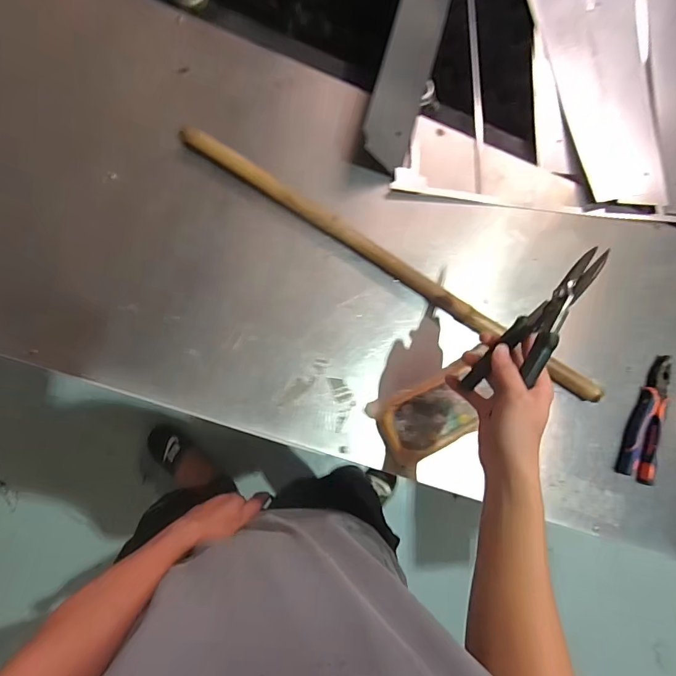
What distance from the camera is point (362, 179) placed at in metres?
0.603

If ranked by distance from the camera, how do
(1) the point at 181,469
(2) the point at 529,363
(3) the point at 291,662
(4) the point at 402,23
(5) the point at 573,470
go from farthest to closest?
(1) the point at 181,469 > (5) the point at 573,470 > (4) the point at 402,23 > (2) the point at 529,363 > (3) the point at 291,662

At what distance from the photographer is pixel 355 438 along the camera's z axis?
22.34 inches

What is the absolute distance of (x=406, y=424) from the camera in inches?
22.00

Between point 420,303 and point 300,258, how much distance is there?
17.8cm

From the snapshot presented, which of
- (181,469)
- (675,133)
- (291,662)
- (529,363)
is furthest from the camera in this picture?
(181,469)

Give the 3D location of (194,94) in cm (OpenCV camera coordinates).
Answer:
(-18.7, -31.9, 56.1)

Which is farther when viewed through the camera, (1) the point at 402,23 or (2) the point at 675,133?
(2) the point at 675,133

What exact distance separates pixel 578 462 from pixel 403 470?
0.893ft

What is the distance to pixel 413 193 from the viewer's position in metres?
0.618

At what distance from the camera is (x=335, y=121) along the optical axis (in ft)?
1.951

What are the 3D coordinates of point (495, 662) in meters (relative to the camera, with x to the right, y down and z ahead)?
(0.141, 0.291, 0.385)

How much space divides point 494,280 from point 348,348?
239 millimetres

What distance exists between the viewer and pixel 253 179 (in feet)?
1.858

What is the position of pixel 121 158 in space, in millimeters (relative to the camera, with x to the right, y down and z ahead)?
(-276, -228, 546)

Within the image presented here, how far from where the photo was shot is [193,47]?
22.37 inches

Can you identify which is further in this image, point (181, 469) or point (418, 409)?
point (181, 469)

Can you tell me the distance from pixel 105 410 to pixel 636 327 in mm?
1337

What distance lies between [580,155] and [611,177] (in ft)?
0.188

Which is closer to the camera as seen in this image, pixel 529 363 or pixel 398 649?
pixel 398 649

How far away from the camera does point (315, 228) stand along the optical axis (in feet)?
1.905

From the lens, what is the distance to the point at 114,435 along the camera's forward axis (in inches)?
51.16

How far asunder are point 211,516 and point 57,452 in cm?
93.3
